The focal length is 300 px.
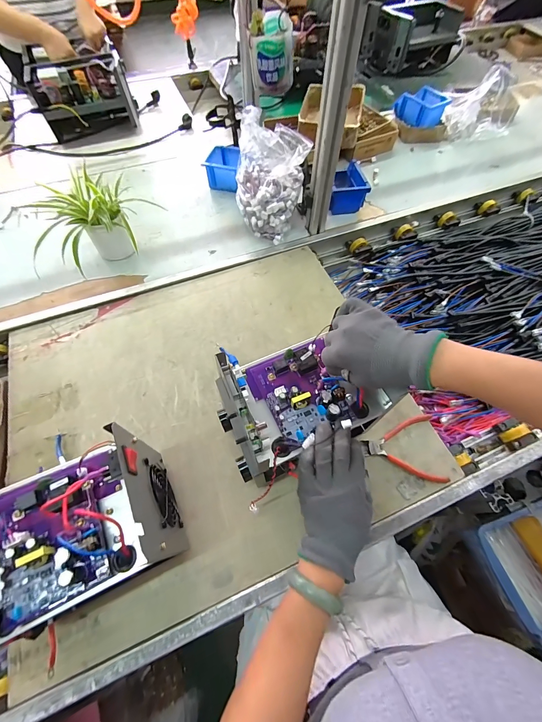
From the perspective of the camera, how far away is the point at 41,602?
1.010ft

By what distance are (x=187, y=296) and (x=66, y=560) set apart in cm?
51.2

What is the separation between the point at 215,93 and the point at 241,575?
62.02 inches

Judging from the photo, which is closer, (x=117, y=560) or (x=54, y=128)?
(x=117, y=560)

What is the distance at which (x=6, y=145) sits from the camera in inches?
40.88

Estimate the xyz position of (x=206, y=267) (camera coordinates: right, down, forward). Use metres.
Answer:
(-0.156, -0.224, 0.725)

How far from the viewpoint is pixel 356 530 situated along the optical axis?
1.186 feet

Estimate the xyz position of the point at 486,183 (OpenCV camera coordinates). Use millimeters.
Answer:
(692, -571, 969)

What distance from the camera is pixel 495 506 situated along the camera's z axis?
493 millimetres

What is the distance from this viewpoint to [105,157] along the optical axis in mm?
944

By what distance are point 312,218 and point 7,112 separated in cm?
126.9

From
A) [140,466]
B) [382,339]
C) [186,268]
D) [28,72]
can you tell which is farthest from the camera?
[28,72]

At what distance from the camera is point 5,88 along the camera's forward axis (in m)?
1.069

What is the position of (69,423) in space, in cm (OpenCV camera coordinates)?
(-36.2, 11.3, 54.2)

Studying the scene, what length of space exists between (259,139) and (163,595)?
2.808 ft

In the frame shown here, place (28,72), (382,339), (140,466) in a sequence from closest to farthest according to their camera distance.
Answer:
(382,339), (140,466), (28,72)

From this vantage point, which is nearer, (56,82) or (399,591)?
(399,591)

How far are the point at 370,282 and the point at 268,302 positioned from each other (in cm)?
28.0

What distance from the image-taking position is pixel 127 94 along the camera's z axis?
3.154ft

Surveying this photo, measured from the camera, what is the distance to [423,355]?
307mm

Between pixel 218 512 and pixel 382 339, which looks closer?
pixel 382 339

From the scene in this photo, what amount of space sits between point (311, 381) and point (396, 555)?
374mm

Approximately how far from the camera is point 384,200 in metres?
0.891
